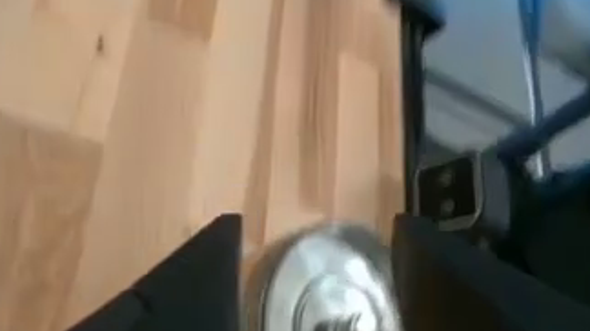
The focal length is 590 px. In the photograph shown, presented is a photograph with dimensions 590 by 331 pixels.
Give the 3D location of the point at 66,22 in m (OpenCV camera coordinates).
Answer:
(-0.116, -0.072, 0.290)

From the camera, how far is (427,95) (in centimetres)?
45.9

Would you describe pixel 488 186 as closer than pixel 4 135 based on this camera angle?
No

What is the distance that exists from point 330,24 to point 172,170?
0.172 meters

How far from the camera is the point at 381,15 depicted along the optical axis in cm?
44.8

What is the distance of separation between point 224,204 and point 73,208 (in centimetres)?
7.9

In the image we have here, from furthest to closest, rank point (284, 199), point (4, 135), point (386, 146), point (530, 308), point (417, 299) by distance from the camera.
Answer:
1. point (386, 146)
2. point (284, 199)
3. point (4, 135)
4. point (417, 299)
5. point (530, 308)

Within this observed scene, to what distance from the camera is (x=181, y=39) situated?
329 millimetres

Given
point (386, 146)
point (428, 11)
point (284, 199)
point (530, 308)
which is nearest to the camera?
point (530, 308)

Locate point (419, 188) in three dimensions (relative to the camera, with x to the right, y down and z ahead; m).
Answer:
(0.079, 0.014, 0.384)

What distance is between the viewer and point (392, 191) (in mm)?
390

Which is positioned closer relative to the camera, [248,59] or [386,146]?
[248,59]

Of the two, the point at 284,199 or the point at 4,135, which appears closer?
the point at 4,135

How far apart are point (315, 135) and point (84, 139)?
144 millimetres

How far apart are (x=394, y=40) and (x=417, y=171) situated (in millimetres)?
113

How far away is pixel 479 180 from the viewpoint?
354mm

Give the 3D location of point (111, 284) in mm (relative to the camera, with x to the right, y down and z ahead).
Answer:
(-82, 53, 263)

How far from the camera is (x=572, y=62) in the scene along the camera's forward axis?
797 millimetres

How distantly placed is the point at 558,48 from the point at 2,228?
751 millimetres

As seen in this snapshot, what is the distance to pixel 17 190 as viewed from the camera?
251 millimetres

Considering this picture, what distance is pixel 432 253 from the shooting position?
0.089 m

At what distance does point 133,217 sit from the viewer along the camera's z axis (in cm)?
27.9

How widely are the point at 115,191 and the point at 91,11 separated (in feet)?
0.322
